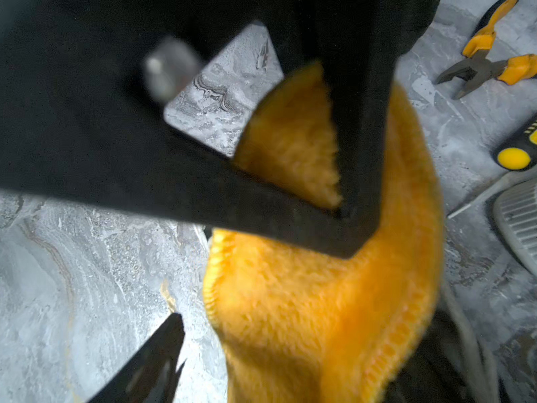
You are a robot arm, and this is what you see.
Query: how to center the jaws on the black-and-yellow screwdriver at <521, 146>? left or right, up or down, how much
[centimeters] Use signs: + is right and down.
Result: (20.3, -4.2)
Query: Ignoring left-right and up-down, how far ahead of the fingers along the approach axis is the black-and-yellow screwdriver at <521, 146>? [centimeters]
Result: 11.5
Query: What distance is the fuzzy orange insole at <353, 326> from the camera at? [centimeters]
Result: 6.7
